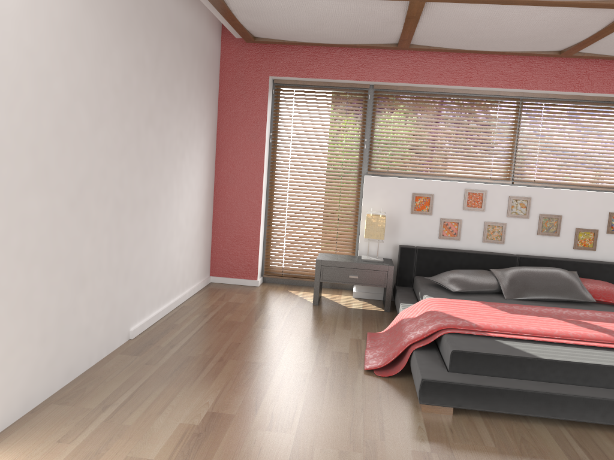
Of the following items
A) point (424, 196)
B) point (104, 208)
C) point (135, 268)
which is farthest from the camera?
point (424, 196)

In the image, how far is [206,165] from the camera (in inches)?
199

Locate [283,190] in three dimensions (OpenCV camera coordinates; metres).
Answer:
(-0.24, -0.41, 5.49)

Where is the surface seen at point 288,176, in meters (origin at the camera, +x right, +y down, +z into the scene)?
(-0.19, -0.55, 5.47)

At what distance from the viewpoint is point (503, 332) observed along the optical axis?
10.5 feet

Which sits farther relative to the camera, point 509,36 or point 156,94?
point 509,36

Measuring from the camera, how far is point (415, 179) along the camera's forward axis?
5.06m

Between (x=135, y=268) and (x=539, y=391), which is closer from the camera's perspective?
(x=539, y=391)

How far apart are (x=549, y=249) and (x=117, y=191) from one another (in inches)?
153

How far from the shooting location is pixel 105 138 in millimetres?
3057

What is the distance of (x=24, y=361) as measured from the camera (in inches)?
96.8

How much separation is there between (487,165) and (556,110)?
0.83 m

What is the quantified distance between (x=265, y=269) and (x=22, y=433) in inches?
134

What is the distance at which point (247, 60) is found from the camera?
5.20 metres

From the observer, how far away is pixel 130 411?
2598 millimetres

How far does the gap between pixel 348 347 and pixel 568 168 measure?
3033 millimetres

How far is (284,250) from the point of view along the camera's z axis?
221 inches

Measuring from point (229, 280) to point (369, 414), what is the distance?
9.69 feet

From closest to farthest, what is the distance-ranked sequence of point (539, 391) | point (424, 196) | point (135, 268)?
point (539, 391) < point (135, 268) < point (424, 196)

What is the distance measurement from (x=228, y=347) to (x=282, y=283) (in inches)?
81.1

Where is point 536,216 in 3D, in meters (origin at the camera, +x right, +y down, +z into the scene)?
(2.15, -0.13, 4.98)

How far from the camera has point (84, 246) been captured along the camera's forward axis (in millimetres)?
2918

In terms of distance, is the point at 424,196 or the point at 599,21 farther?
the point at 424,196
